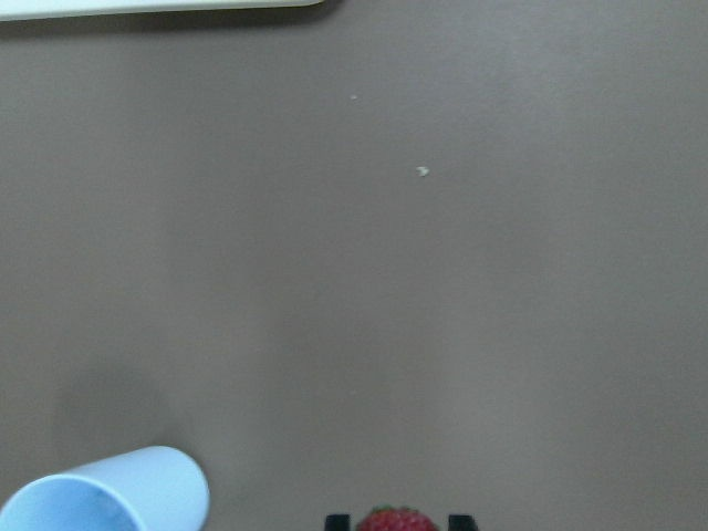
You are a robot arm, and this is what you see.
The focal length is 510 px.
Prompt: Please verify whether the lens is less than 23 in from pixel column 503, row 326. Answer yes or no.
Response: yes

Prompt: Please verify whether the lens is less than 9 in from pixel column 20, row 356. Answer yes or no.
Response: no

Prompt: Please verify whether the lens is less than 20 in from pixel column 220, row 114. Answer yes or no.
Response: yes

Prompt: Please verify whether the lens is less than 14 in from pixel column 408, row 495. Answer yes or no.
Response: yes

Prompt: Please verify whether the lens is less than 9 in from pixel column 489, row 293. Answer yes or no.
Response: no

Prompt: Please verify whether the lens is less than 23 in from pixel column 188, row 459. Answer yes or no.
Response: yes

